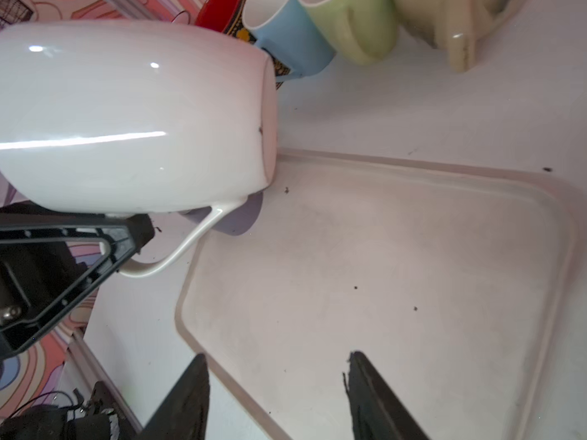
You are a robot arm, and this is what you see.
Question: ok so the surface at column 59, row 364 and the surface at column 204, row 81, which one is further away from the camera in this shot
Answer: surface at column 59, row 364

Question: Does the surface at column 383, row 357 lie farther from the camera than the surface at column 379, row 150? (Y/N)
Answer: N.

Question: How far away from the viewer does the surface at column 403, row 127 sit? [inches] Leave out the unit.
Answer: 11.3

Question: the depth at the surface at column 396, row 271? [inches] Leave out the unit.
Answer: 10.1

